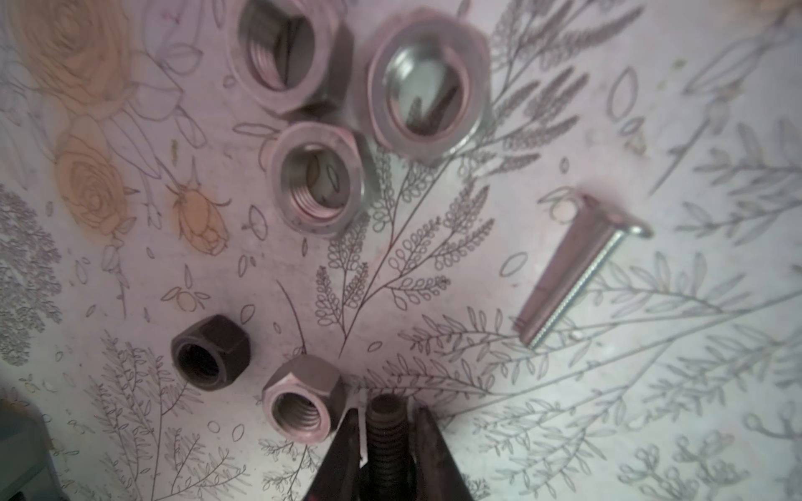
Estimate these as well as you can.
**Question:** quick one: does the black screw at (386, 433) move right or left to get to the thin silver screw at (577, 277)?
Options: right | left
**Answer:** right

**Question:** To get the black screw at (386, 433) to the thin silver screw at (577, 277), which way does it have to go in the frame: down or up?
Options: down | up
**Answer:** up

